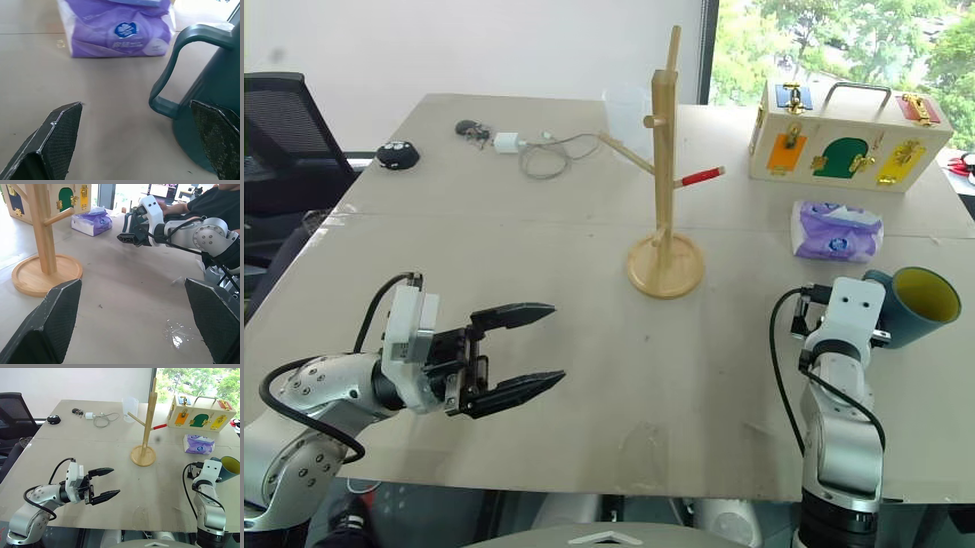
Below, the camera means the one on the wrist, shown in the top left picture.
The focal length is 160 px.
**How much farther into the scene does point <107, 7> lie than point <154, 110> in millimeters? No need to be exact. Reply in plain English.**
by 28mm

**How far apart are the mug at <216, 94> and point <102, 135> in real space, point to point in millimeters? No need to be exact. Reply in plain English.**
Roughly 85mm.

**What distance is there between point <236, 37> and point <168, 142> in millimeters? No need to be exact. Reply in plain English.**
Roughly 92mm.

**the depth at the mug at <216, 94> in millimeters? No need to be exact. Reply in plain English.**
That's 93mm.

